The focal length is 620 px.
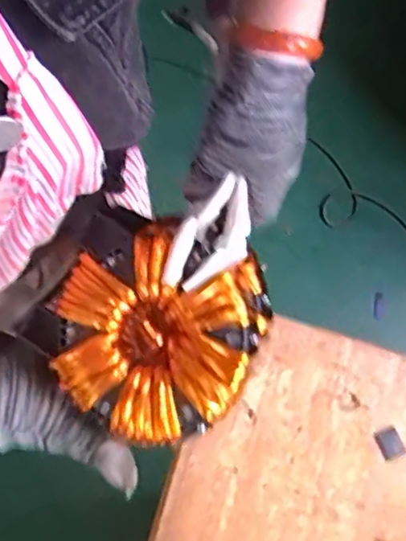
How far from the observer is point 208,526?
2.065ft

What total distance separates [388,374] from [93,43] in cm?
53.4

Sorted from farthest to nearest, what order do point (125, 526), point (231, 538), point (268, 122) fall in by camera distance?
point (125, 526) > point (231, 538) > point (268, 122)

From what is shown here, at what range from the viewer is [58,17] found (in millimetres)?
225

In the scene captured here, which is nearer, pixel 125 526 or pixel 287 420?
pixel 287 420

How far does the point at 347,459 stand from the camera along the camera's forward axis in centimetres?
65.7

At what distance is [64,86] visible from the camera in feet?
0.841

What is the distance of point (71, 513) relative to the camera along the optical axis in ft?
4.095

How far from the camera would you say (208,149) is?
40.8 centimetres

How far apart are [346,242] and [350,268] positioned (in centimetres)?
6.3

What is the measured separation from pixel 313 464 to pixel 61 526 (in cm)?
76.3

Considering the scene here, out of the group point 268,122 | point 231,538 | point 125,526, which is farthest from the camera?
point 125,526

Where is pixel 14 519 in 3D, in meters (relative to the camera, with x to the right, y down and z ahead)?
(-0.371, 0.486, 1.251)

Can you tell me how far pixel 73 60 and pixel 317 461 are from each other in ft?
1.705

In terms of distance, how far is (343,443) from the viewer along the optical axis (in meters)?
0.661

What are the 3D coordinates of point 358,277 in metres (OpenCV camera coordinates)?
(0.360, 0.014, 1.458)

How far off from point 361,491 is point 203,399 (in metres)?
0.338

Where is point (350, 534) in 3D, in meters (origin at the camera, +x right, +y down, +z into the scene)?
(0.144, 0.258, 0.645)

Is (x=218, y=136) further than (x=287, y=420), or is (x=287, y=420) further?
(x=287, y=420)

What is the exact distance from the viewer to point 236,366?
0.391m

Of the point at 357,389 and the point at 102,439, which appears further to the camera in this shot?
the point at 357,389

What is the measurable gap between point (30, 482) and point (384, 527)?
2.728 ft

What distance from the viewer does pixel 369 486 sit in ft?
2.146
